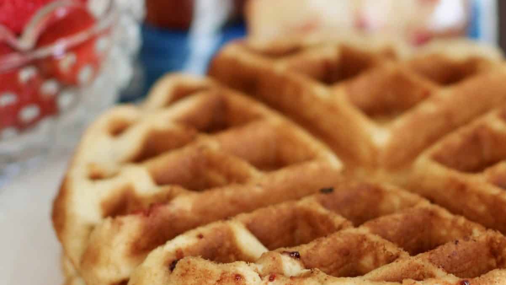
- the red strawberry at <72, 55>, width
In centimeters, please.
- 2.7 cm
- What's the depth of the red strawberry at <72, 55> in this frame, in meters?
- 0.560 m
